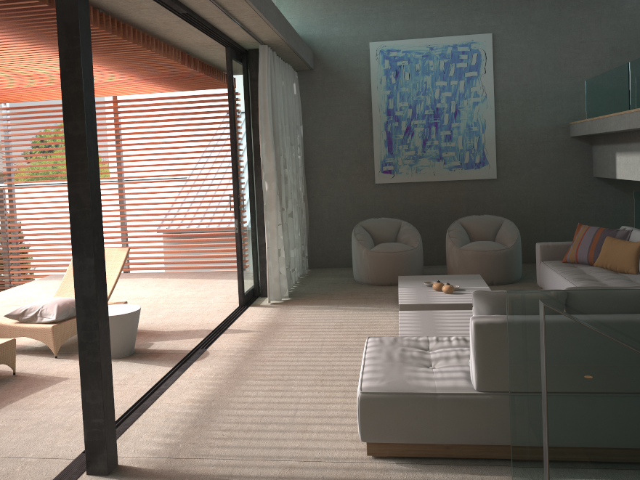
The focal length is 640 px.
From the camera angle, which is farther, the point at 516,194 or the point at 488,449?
the point at 516,194

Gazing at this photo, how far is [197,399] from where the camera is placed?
4.47m

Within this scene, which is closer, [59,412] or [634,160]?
[59,412]

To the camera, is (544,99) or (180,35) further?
(544,99)

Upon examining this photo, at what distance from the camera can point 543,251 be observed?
7.09m

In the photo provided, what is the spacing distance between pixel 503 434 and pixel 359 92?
6.72 m

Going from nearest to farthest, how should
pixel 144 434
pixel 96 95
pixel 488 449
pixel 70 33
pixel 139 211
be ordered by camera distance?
pixel 70 33
pixel 488 449
pixel 144 434
pixel 96 95
pixel 139 211

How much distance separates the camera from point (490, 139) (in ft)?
30.0

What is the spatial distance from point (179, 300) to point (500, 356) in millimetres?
5223

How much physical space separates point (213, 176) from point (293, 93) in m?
6.44

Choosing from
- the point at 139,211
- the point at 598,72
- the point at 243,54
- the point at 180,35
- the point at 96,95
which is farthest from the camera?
the point at 139,211

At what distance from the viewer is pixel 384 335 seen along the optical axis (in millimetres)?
5883

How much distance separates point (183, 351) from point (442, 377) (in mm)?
2854

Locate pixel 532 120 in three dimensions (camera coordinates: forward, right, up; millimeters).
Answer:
(9057, 3000, 1682)

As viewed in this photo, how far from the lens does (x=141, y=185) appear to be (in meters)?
18.6

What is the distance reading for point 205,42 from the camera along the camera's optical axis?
6.85 m

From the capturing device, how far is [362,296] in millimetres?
7549

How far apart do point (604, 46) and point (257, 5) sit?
5.60 m

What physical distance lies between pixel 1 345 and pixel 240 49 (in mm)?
3992

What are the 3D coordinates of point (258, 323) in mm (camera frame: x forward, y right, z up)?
(6487, -620, -833)

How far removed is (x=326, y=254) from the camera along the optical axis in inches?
380

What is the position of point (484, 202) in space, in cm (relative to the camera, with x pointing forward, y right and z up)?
(928, 235, 55)

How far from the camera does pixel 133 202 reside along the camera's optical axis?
17617 millimetres
